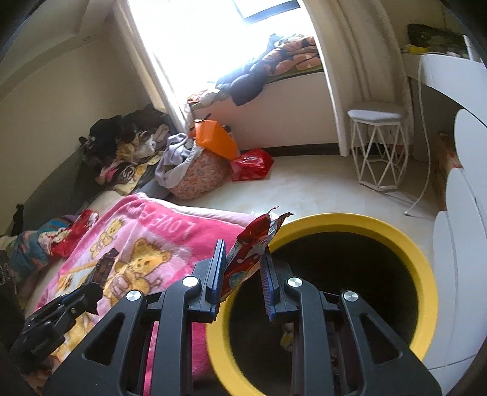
1. For this image, determine the depth of the red bag seen at <252, 165>. In inches, please. Digits only.
57.5
2. Before I do anything, I need to know how wide the red bag seen at <252, 165> is. In inches, please. Digits only.
14.2
3. Could you estimate how far the yellow bin is from the camera (inches)? Digits only.
7.9
